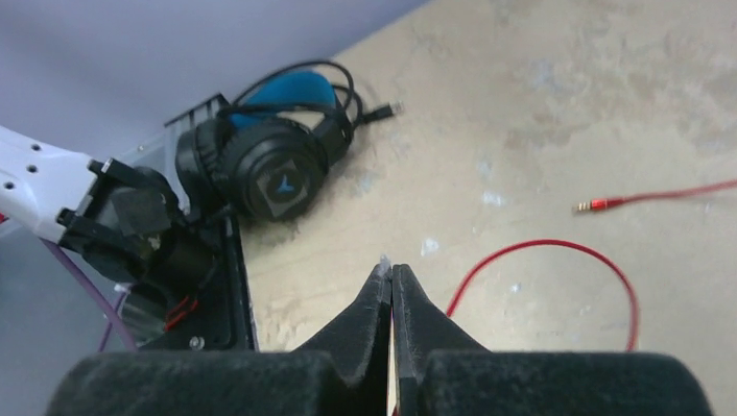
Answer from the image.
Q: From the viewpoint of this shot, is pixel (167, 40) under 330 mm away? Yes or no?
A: no
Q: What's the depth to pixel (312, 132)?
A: I'd say 451 mm.
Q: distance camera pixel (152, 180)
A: Depth: 397 mm.
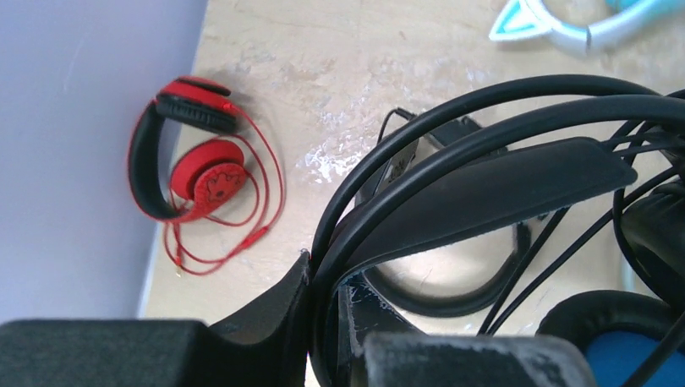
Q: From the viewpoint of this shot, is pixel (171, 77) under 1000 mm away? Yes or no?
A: yes
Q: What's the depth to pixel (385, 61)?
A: I'd say 405 mm.
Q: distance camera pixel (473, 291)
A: Depth: 337 mm.
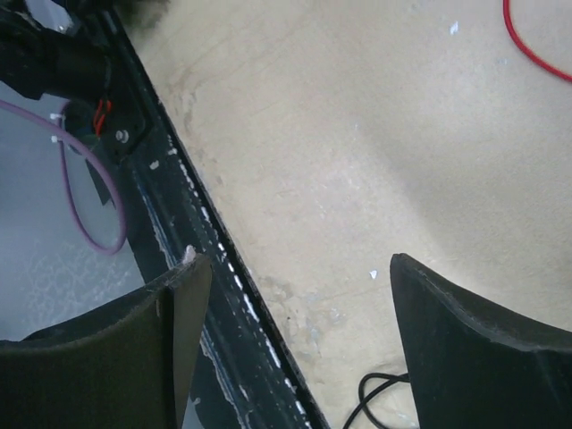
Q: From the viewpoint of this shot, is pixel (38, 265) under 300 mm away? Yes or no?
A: no
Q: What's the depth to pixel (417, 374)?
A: I'd say 113 mm.
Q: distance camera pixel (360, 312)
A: Depth: 273 mm.
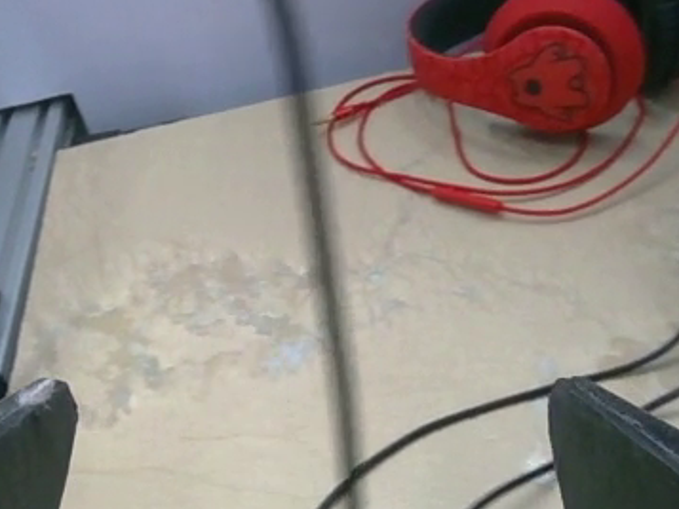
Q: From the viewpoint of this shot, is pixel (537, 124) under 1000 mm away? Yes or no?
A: yes
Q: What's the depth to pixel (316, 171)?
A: I'd say 502 mm.
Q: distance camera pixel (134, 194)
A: Depth: 524 mm.
